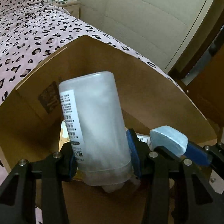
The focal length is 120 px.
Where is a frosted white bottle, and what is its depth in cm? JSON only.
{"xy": [97, 118], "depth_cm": 7.2}
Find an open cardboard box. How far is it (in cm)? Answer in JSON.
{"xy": [147, 72], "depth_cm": 13.4}
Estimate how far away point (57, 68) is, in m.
0.12
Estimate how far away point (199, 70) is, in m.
1.01
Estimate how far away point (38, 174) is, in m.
0.06
